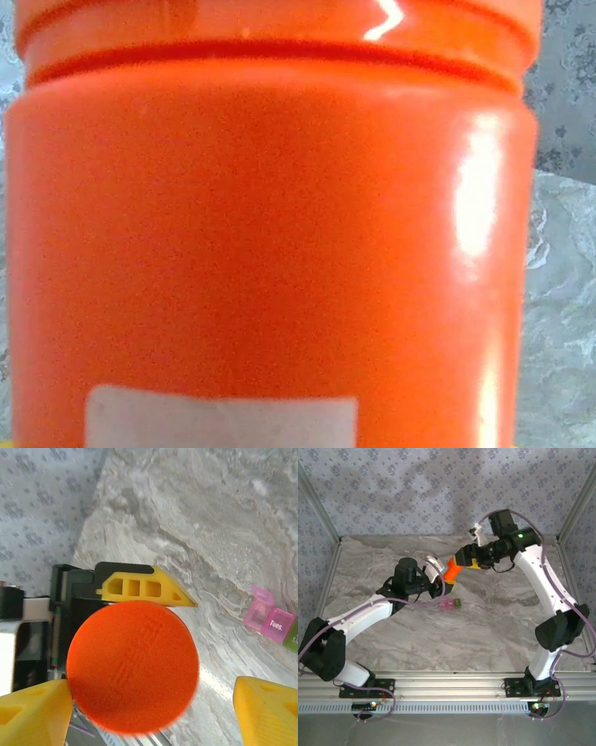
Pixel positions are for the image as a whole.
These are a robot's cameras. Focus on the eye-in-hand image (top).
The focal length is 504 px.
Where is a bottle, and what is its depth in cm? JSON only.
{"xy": [264, 242], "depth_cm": 4.3}
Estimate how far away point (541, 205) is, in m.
0.512
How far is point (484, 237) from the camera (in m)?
0.047
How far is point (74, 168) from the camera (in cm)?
4.6
